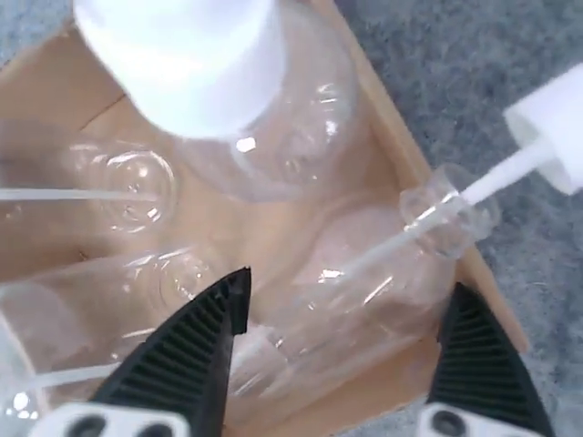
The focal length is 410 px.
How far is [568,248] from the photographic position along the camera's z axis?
162 millimetres

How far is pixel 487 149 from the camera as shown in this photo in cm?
16.6

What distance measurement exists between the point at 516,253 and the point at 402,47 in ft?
0.317

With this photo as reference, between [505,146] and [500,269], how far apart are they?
0.165 ft

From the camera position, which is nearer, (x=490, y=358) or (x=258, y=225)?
(x=490, y=358)

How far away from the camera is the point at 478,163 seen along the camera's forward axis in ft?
0.548

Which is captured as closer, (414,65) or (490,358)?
(490,358)

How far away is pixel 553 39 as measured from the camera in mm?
155

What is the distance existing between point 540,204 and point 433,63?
7.1 cm

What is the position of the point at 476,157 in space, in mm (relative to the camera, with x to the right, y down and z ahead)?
(72, -25, 167)

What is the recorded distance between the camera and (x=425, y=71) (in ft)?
0.553

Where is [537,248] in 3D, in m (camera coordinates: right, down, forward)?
(0.095, 0.012, 0.165)

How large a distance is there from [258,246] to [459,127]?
10.5 centimetres

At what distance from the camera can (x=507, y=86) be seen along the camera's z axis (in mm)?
163

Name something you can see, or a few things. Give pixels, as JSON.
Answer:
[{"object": "box wall", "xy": [378, 96]}, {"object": "bottle", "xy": [364, 274]}]

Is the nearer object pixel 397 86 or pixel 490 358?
pixel 490 358

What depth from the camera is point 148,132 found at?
19.6 cm

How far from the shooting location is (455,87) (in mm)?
166
